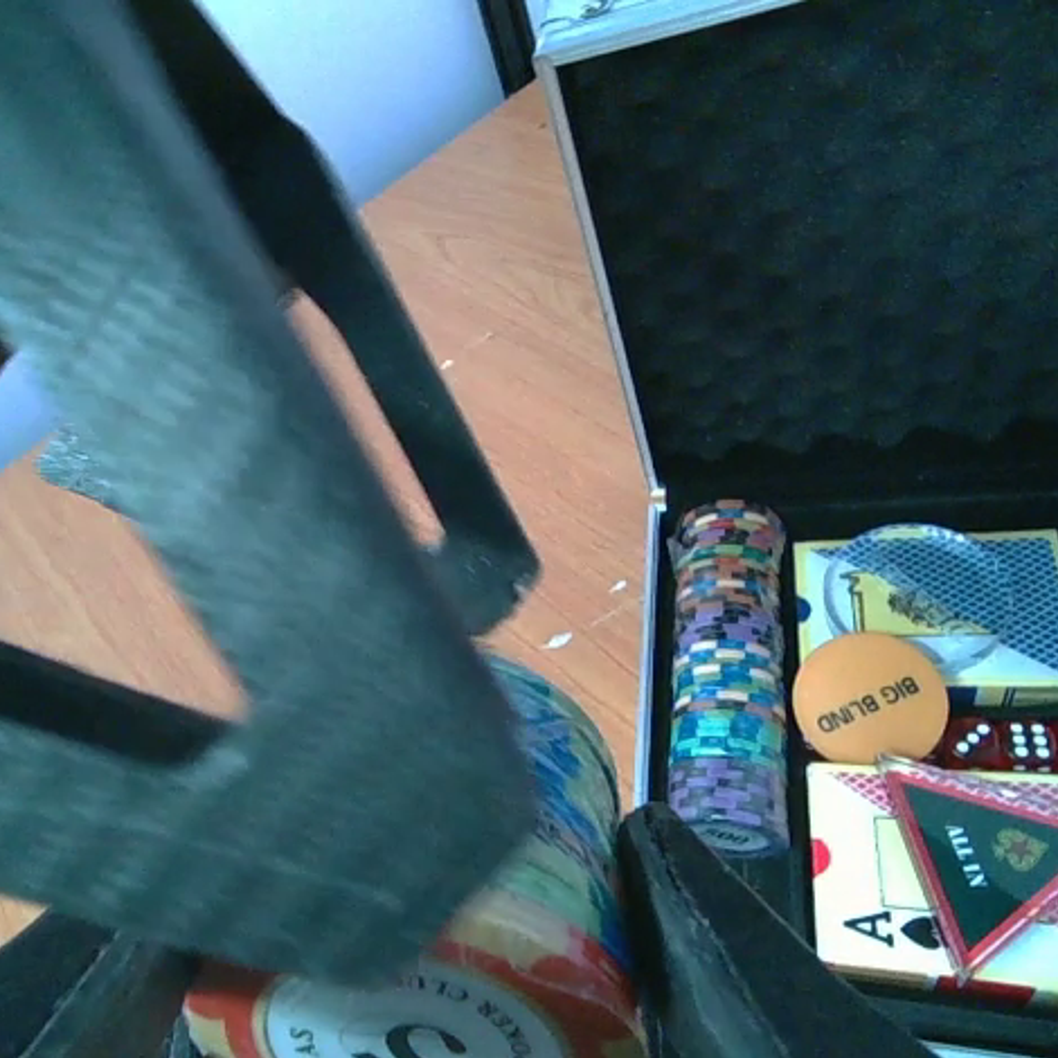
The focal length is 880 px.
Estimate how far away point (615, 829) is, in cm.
8.8
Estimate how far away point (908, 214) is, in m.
0.26
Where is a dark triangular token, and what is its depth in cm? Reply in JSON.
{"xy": [996, 861], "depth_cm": 26.1}
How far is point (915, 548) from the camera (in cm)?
33.1
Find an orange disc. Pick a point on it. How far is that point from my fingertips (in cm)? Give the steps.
Where the fingertips would meet: at (431, 836), depth ≈ 9.6 cm
Orange disc: at (872, 698), depth ≈ 30.2 cm
Ahead = object depth - fingertip depth = 30.2 - 9.6 = 20.6 cm
Right of the fingertips ≈ 15.5 cm
Down from the fingertips ≈ 2.4 cm
Straight-line distance = sqrt(ahead^2 + right^2 + down^2) = sqrt(20.6^2 + 15.5^2 + 2.4^2) = 25.9 cm
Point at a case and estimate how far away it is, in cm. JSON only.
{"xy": [861, 208], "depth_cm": 25.9}
